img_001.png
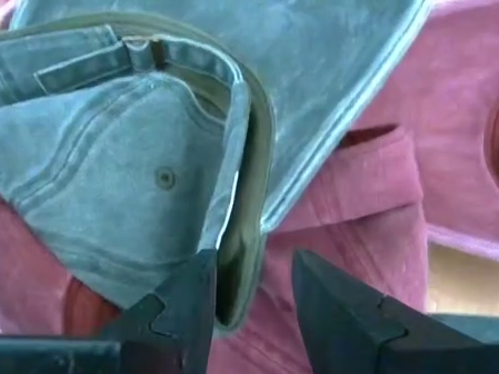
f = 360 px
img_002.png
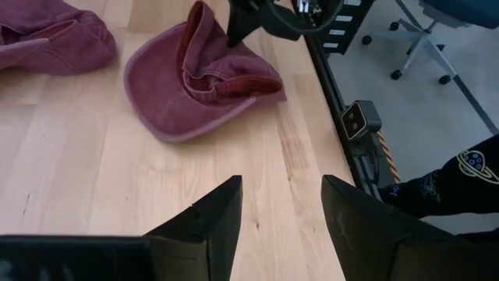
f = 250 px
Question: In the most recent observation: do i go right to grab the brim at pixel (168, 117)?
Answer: nope

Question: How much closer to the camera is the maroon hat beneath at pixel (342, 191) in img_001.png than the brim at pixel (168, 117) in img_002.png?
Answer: 19.4 centimeters

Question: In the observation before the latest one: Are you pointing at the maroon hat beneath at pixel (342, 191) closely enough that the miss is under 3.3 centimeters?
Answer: nope

